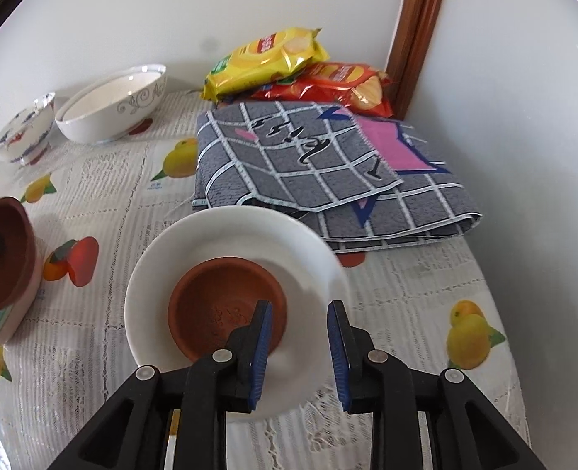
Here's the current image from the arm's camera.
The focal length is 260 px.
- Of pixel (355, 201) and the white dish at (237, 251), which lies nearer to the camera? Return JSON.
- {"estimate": "white dish at (237, 251)"}
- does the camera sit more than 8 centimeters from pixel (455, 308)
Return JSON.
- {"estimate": true}
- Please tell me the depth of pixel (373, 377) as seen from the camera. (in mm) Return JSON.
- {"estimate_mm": 69}
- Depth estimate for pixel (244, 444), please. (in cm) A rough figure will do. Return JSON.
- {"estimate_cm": 12}
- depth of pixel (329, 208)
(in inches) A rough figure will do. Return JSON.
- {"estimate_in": 8}
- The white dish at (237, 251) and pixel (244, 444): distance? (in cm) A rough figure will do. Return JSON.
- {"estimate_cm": 13}
